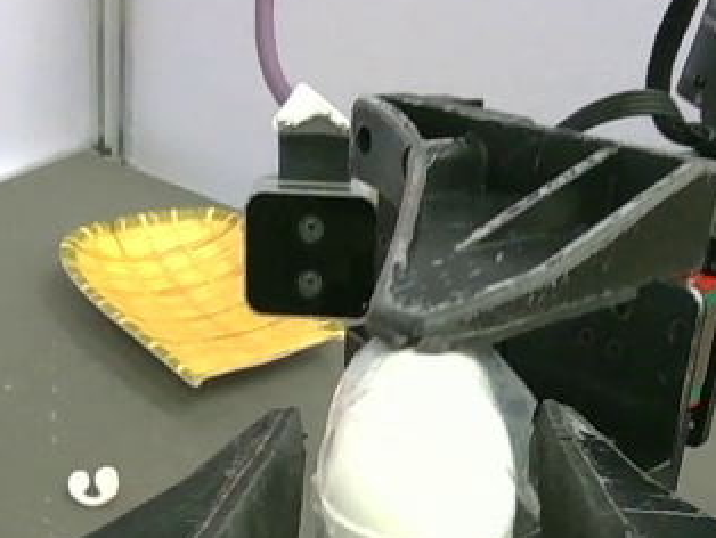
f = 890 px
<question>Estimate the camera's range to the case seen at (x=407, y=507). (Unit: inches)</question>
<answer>4.1</answer>
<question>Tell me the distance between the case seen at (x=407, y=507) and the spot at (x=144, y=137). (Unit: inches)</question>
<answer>36.1</answer>
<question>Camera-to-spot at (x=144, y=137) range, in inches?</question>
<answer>38.4</answer>
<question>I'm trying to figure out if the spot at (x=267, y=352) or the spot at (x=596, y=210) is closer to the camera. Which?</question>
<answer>spot at (x=596, y=210)</answer>
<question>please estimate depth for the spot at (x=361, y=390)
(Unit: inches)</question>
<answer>4.8</answer>
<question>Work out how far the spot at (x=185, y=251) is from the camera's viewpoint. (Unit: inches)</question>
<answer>29.6</answer>
